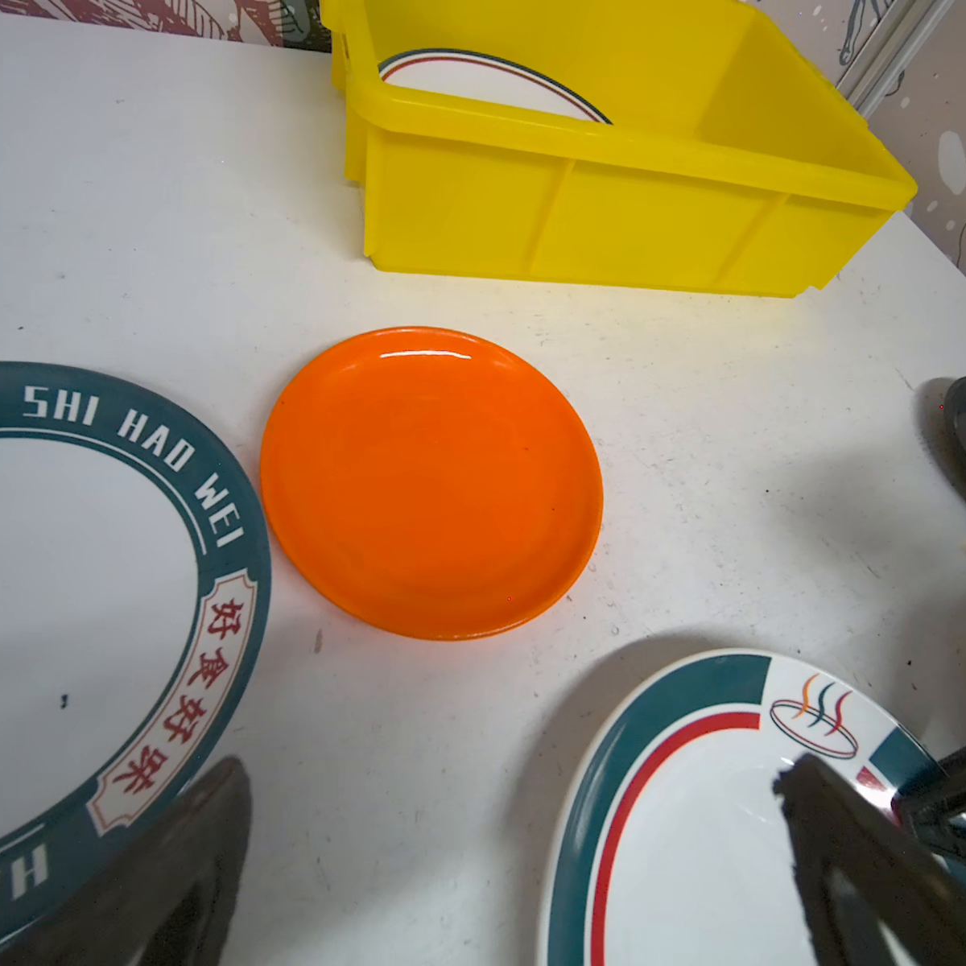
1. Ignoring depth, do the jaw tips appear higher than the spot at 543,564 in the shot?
No.
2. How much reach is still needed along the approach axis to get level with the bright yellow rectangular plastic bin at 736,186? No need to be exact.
Roughly 0.29 m.
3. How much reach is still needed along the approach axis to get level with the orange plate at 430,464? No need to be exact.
Roughly 0.17 m.
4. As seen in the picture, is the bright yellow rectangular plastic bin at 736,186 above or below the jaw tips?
Above.
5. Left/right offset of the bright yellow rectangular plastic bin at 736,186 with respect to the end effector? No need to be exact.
Right by 0.13 m.
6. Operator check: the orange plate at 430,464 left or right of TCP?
Left.
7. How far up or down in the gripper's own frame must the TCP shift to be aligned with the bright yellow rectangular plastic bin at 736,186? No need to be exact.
Up by 0.08 m.
